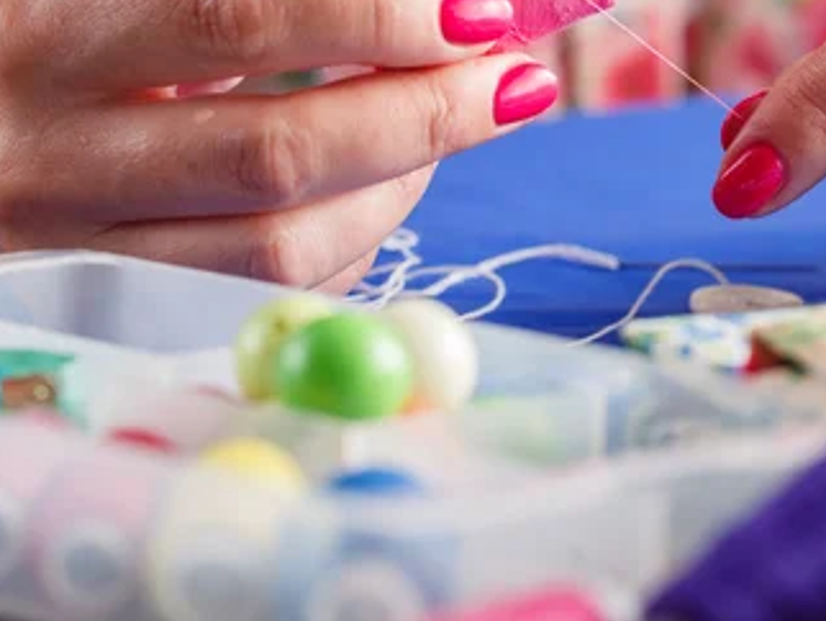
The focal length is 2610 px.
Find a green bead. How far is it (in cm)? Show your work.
Position in the image: (345, 368)
Opposite edges: (278, 368), (411, 370)
Apparent size = √((411 - 278)² + (370 - 368)²) = 133 px
Real size ≈ 2.5 cm
Depth = focal length · real size / apparent size = 2610 · 2.5 / 133 = 49.1 cm
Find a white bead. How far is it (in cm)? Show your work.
Position in the image: (437, 350)
Opposite edges: (411, 298), (463, 404)
Apparent size = √((463 - 411)² + (404 - 298)²) = 118 px
Real size ≈ 2.3 cm
Depth = focal length · real size / apparent size = 2610 · 2.3 / 118 = 50.9 cm
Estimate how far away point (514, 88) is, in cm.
65.2
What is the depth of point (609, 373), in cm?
49.6
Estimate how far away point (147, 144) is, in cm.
65.1
